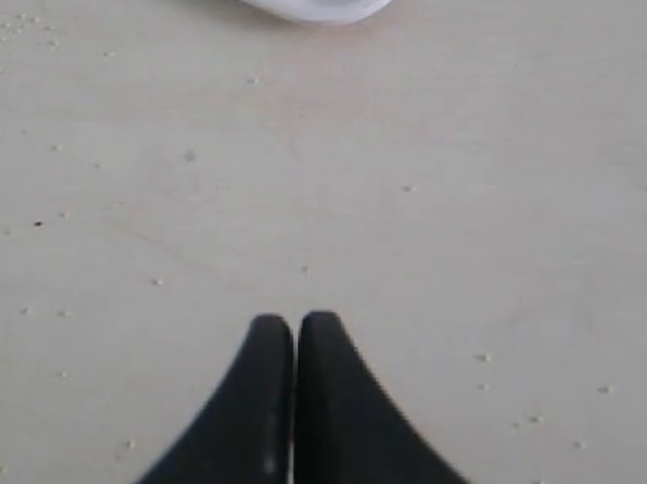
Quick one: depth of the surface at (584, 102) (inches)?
About 10.6 in

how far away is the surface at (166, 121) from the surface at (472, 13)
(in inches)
About 4.7 in

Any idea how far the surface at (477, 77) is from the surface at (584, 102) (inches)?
About 1.5 in

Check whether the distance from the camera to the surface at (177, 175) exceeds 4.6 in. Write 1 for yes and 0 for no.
1

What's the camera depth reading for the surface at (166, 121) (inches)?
About 11.1 in

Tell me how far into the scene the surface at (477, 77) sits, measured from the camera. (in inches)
About 10.9 in

